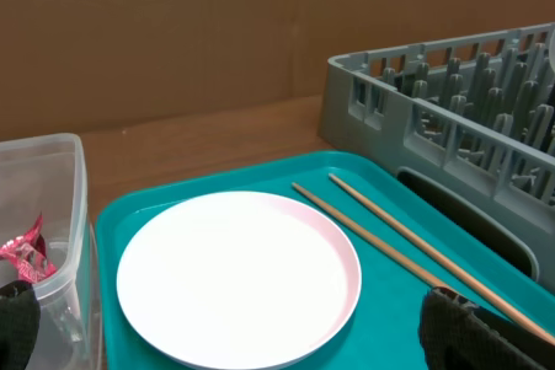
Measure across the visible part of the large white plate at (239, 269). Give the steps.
True size ~ 17.8 cm
Edges: (117, 283), (359, 283)
Size in pixels = 359 - 117 = 242 px
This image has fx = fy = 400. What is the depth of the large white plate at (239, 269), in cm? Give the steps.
Depth = focal length * true size / size in pixels = 400 * 17.8 / 242 = 29.4 cm
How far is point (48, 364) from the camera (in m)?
0.21
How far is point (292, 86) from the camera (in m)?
0.66
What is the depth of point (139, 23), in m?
0.54
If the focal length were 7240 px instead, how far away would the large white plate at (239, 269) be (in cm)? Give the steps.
Depth = focal length * true size / size in pixels = 7240 * 17.8 / 242 = 532.5 cm
